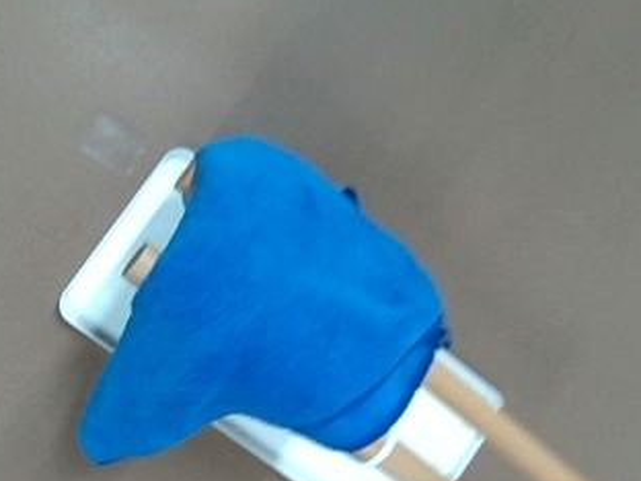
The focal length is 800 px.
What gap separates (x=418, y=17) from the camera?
1.504 ft

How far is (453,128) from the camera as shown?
0.465 metres

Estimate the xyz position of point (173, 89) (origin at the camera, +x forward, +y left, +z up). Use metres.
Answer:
(0.406, 0.076, 0.077)

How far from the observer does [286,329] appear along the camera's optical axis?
27.6cm

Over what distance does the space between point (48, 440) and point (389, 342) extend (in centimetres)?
19.0

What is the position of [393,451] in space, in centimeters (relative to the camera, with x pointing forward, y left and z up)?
(30.5, -2.7, -8.0)

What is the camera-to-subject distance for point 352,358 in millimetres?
287

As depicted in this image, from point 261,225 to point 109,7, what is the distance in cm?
17.8

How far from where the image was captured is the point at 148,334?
272mm

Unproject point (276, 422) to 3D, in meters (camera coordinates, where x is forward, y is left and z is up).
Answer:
(0.287, 0.016, -0.066)

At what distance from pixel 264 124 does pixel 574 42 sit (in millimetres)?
198

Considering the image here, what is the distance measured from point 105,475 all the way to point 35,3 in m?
0.239

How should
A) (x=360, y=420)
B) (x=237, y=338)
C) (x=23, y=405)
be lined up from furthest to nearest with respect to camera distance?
(x=23, y=405) > (x=360, y=420) > (x=237, y=338)

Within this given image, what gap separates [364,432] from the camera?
0.295 m

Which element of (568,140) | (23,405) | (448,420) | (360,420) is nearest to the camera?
(360,420)

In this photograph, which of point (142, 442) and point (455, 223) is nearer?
point (142, 442)

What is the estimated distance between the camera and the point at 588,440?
496mm

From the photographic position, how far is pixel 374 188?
446 millimetres

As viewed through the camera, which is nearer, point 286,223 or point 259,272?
point 259,272

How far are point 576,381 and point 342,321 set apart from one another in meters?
0.256

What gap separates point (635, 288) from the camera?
510mm

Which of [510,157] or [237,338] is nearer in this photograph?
[237,338]

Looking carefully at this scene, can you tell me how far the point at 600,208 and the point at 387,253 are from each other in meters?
0.220
